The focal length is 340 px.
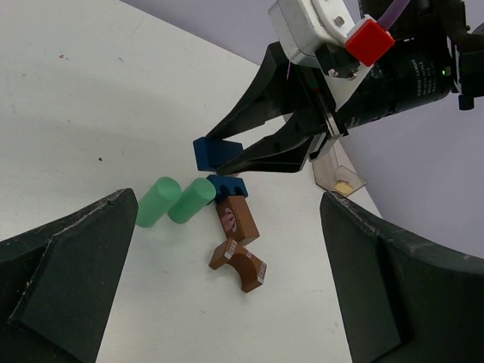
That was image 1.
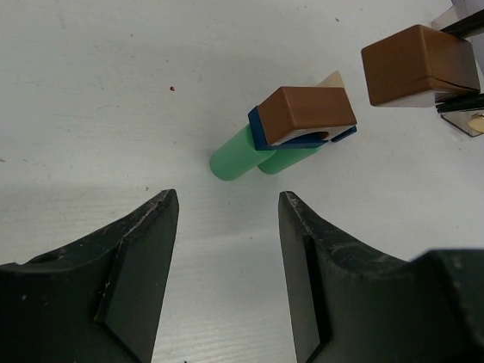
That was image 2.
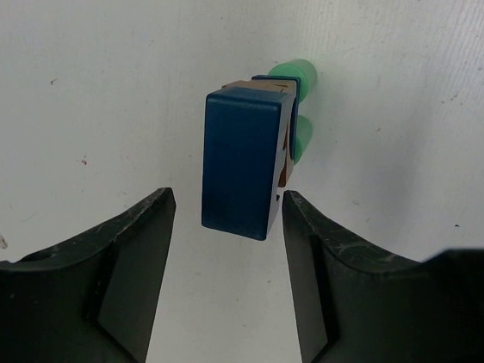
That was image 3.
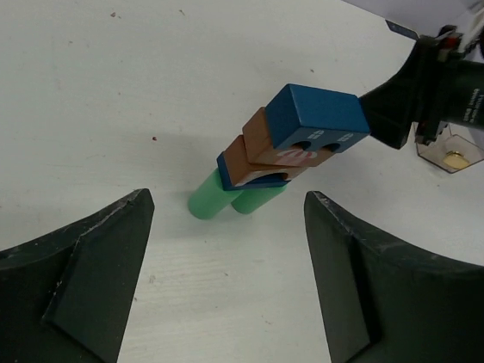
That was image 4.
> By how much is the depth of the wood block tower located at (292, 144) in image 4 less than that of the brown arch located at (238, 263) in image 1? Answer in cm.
19.1
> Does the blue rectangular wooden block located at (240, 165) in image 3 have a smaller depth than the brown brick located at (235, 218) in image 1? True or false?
True
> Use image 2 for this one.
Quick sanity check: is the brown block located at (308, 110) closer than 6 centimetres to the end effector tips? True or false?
False
